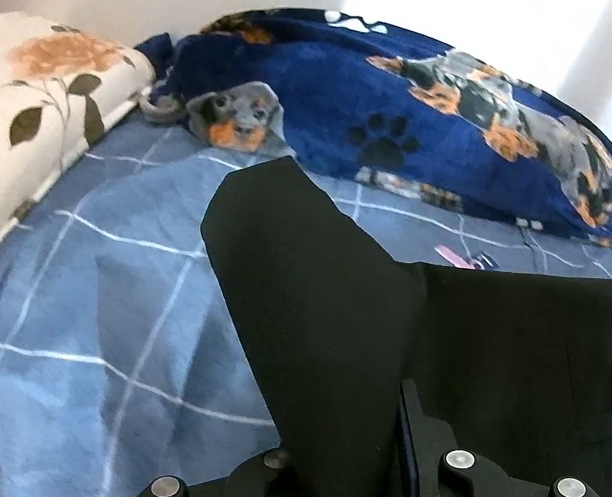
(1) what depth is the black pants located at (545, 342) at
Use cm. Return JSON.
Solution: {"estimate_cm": 12.6}
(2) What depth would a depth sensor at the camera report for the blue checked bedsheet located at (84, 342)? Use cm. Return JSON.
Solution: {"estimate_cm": 19.8}
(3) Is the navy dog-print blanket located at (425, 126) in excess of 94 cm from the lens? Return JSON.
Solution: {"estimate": false}
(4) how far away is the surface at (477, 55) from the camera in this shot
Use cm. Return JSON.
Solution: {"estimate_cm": 47.3}
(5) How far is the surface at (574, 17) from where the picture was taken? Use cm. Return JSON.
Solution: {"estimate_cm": 38.4}
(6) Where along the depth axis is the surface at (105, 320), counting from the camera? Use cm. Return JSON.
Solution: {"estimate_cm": 21.3}
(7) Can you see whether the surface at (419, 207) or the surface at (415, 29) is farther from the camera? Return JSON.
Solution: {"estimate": "surface at (415, 29)"}
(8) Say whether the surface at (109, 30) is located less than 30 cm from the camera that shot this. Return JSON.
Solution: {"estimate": false}
